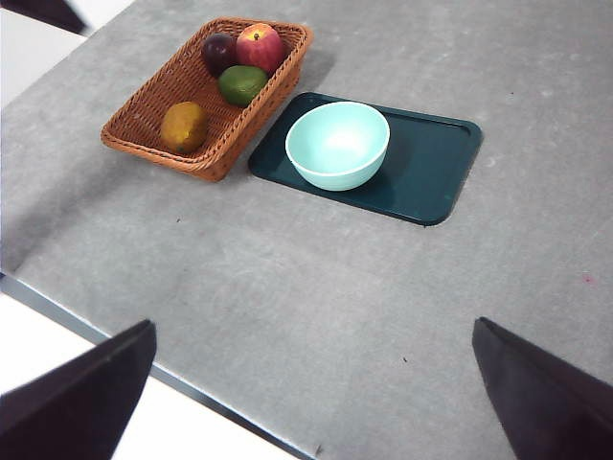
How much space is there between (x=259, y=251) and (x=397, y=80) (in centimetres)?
32.7

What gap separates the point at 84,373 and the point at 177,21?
2.901 feet

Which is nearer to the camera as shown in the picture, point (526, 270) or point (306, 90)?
point (526, 270)

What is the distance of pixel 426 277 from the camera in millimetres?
438

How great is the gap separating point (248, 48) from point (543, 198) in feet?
1.396

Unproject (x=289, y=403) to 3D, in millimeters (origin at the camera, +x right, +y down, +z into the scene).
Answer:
(-22, 158, 391)

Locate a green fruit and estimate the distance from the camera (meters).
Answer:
[242, 84], 0.589 meters

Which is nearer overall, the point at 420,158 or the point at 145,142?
the point at 420,158

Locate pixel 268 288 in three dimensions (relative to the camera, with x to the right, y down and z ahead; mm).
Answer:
(-49, 65, 463)

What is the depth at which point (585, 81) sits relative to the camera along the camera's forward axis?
0.554m

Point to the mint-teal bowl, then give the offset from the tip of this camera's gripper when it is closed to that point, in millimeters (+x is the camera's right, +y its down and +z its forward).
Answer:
[337,144], offset (28, -136, 421)

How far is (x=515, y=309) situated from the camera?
1.325 feet

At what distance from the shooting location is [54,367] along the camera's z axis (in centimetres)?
45.6

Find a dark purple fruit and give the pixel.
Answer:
[220,50]

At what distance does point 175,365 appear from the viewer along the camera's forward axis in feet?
1.415

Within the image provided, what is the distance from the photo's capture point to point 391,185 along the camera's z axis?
0.511 meters

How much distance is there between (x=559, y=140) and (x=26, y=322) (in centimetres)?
65.1

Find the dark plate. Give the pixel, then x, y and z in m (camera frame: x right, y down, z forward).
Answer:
(431, 168), at (0.139, -0.072, 0.515)

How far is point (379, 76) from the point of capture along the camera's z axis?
0.635 meters

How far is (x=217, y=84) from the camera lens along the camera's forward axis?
0.615 meters

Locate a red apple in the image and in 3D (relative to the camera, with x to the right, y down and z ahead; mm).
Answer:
(258, 42), at (-78, -258, 600)

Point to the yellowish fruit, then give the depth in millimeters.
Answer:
(184, 126), 564 millimeters
